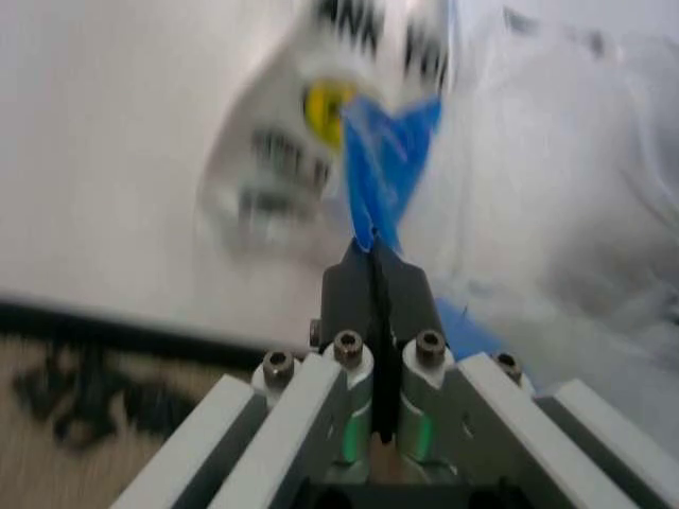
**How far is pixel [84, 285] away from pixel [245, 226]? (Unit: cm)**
20.6 cm

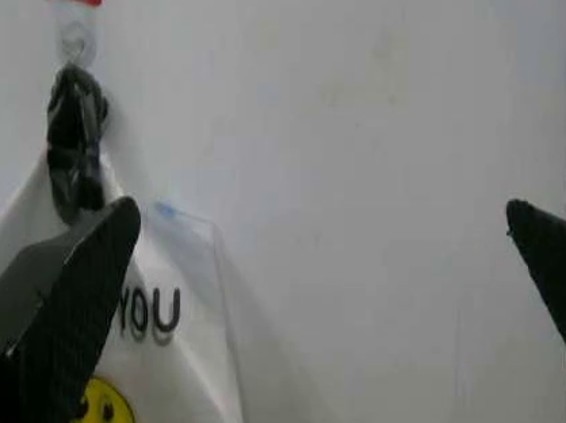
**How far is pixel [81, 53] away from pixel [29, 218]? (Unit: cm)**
13.2 cm

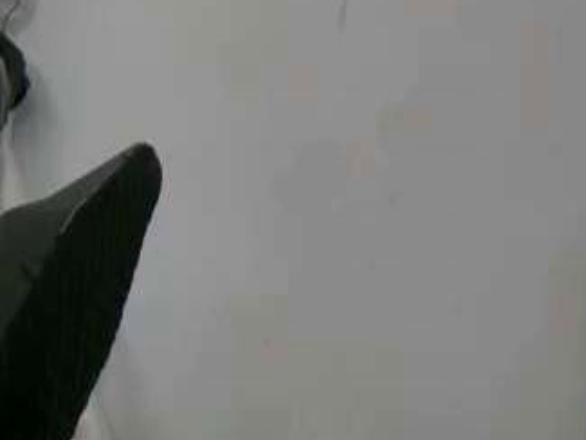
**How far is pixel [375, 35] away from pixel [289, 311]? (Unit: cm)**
17.4 cm

